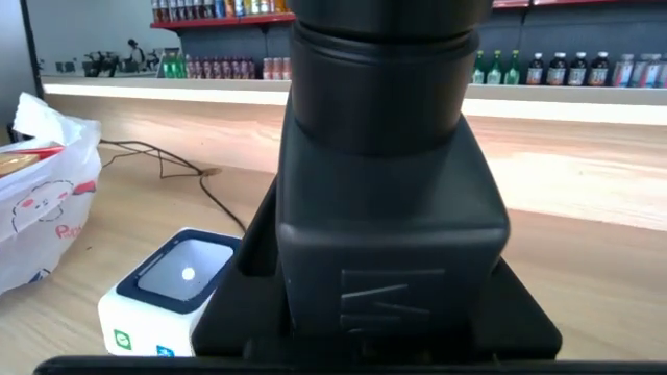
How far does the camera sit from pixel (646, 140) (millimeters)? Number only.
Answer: 351
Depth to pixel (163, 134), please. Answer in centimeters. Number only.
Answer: 66
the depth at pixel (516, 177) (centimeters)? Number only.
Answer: 42
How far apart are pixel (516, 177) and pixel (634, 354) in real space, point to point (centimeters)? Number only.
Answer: 22
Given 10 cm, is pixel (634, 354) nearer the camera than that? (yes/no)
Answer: no
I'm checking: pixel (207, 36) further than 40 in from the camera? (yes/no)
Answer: yes
